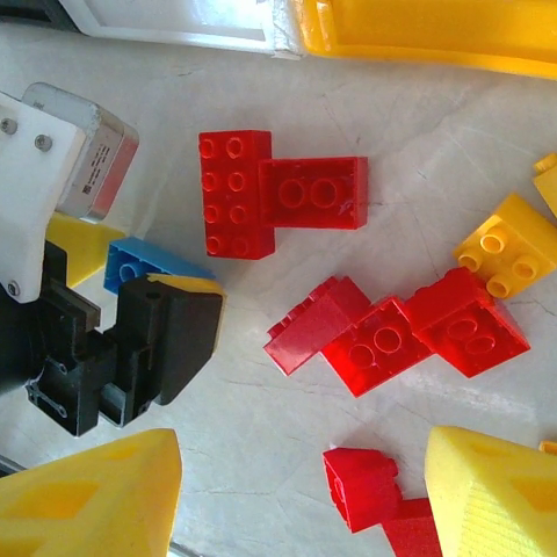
Query: The gripper's maximum opening is 0.5 inches. Is the red lego at [305, 192] narrow enough to go between the fingers?
Result: Nope.
Query: The red lego at [305, 192] is fixed in place; which horizontal direction should the blue brick at [135, 258] be shifted to reach it?
Result: Right.
